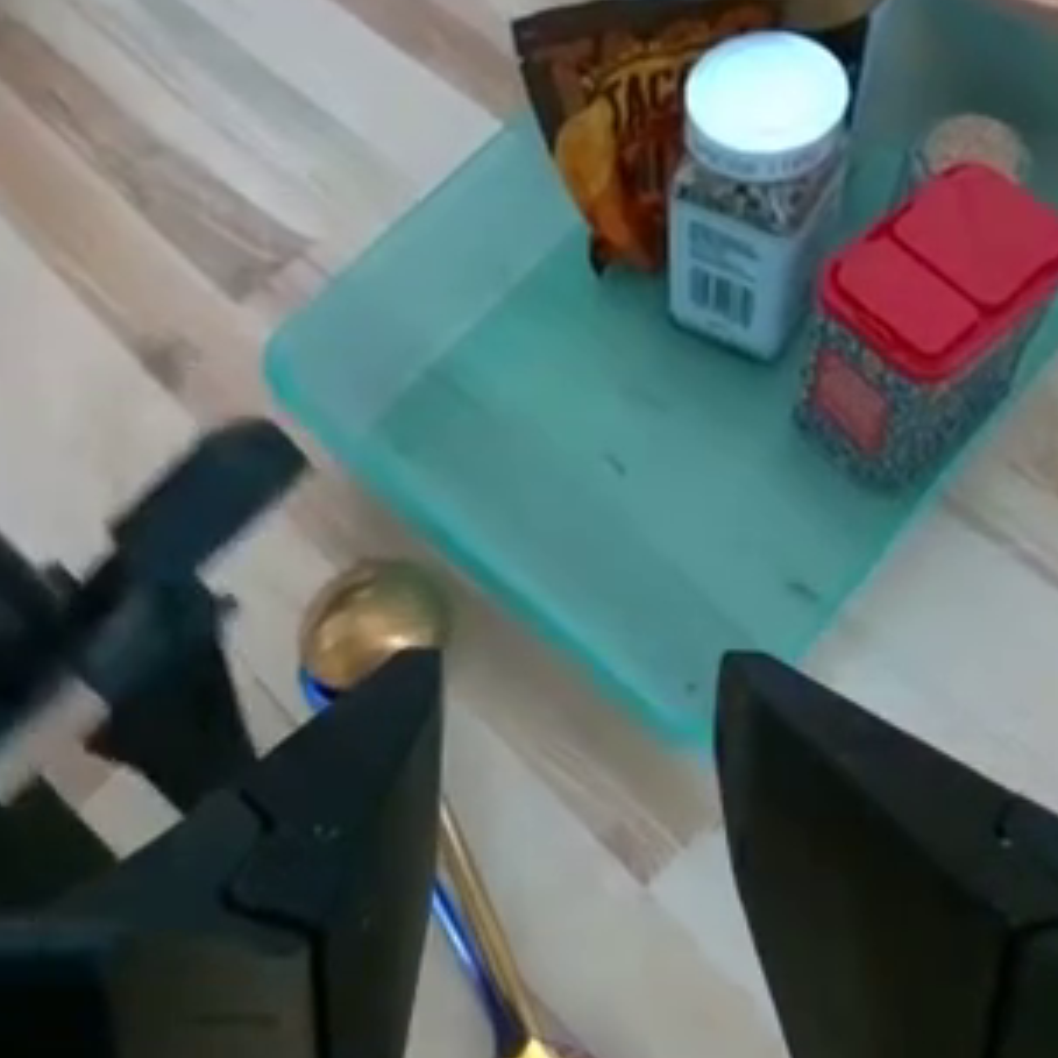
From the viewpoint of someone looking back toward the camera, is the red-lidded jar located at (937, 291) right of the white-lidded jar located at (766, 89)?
No.
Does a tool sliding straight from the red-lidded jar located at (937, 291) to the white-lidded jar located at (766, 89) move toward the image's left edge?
Yes.
